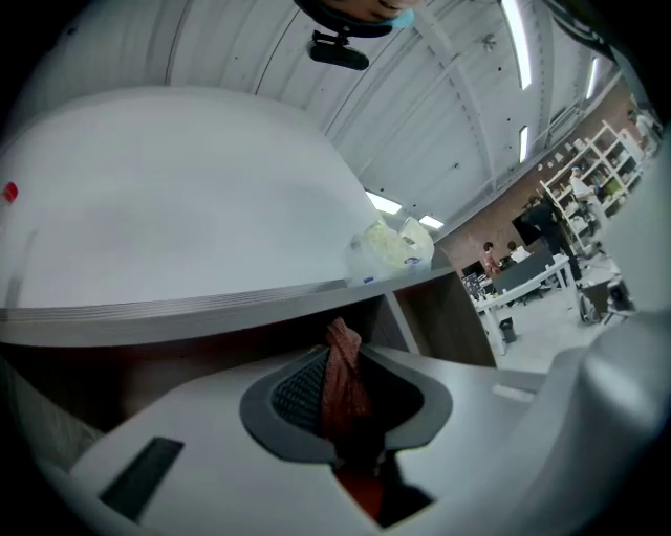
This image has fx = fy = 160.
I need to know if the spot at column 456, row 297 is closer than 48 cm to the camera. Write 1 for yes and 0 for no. 1
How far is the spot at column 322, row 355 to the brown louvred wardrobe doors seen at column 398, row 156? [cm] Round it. No brown louvred wardrobe doors in view.
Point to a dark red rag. column 338, row 377
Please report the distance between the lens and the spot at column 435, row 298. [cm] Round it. 32
